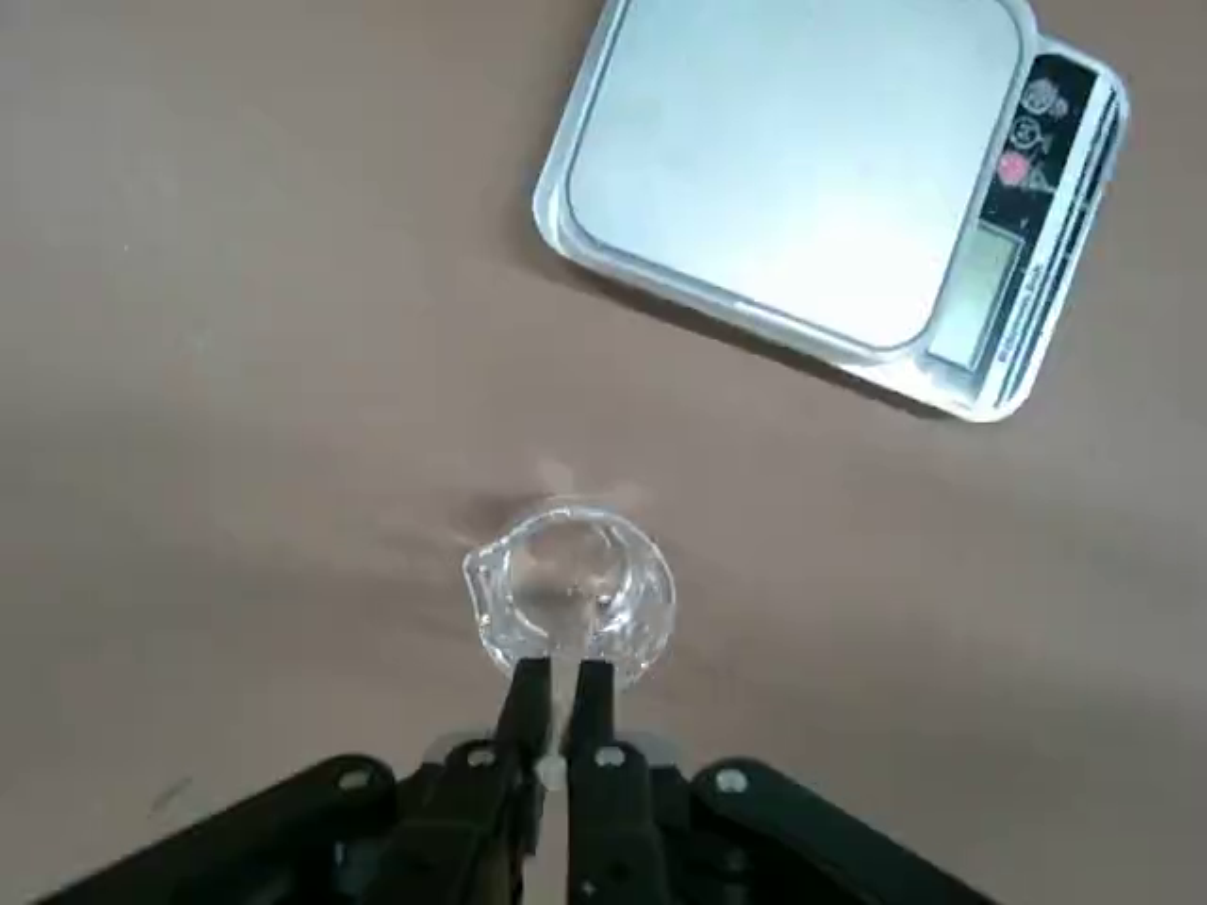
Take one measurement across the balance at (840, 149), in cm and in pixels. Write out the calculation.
Real size ≈ 20.3 cm
Edges: (586, 51), (1084, 244)
Apparent size = √((1084 − 586)² + (244 − 51)²) = 534 px
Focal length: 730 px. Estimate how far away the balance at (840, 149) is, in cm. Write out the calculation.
Distance = focal length × real size ÷ apparent size = 730 × 20.3 ÷ 534 = 27.8 cm
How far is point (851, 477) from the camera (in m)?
0.297
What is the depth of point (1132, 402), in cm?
30.8
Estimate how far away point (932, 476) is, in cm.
30.1
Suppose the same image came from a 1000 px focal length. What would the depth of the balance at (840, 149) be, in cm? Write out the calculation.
Distance = focal length × real size ÷ apparent size = 1000 × 20.3 ÷ 534 = 38.0 cm
